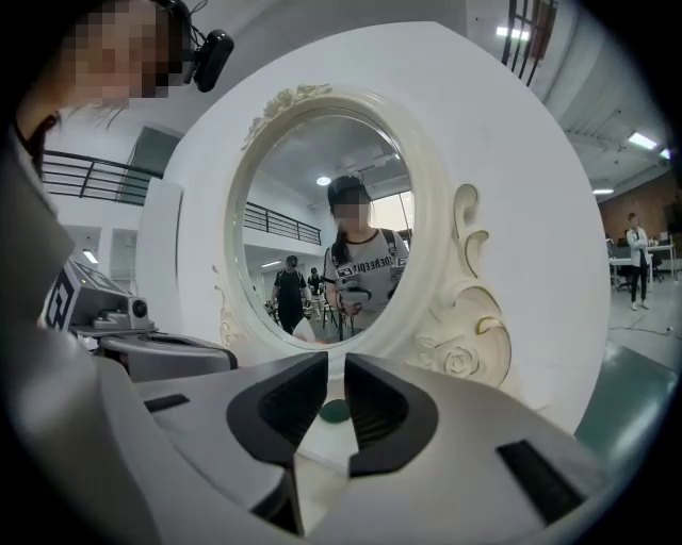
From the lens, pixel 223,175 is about 0.42 metres away.
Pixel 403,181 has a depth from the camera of 0.22 metres.
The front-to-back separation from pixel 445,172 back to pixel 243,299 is 0.19 metres.
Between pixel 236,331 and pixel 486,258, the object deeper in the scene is pixel 236,331.
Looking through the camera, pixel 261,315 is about 0.36 metres away.
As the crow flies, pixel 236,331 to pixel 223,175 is 0.50 metres.
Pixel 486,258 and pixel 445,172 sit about 0.12 metres from each other.
